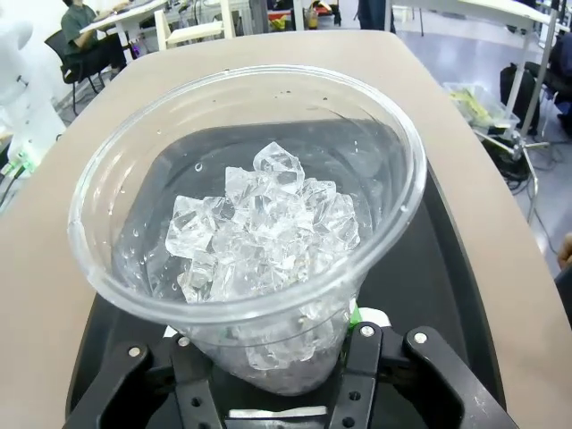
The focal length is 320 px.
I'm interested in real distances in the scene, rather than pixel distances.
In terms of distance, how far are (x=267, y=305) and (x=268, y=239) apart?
0.144 ft

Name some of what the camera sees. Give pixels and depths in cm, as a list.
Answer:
- iced cup [260, 224]: 10.7 cm

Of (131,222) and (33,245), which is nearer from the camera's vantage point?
(131,222)

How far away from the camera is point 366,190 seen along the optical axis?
119 mm

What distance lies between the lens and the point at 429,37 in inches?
122.53

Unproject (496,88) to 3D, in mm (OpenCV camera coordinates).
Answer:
(1771, -1140, 2161)

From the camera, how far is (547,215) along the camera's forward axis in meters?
1.284

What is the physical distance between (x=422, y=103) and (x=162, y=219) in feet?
1.210

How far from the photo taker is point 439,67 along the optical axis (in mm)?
2450

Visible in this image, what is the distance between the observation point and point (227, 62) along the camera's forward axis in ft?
1.739

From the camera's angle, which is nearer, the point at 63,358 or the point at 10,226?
the point at 63,358

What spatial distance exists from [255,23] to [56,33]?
1.624 m

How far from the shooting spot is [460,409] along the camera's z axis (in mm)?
66

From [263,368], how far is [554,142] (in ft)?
8.418

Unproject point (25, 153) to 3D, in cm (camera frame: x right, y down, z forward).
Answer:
(-58.1, -15.6, 54.2)

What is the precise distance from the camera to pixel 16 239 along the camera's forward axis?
0.919 feet

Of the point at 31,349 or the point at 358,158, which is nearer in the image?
the point at 358,158

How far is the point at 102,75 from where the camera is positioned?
218.2 cm
